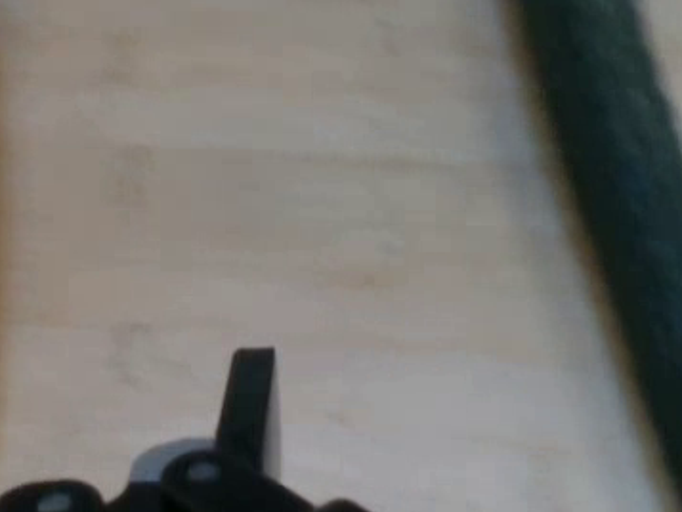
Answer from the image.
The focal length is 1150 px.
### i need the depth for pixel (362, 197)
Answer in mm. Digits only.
412

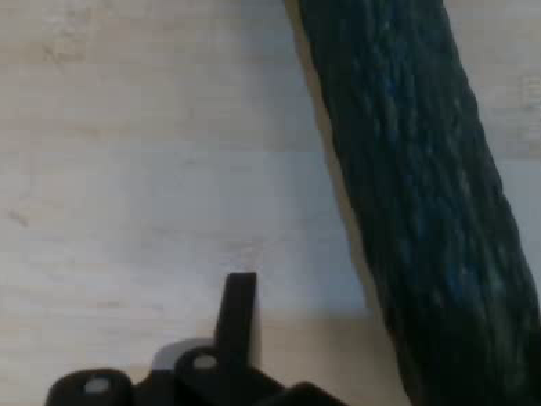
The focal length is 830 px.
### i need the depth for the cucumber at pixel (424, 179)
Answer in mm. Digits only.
192

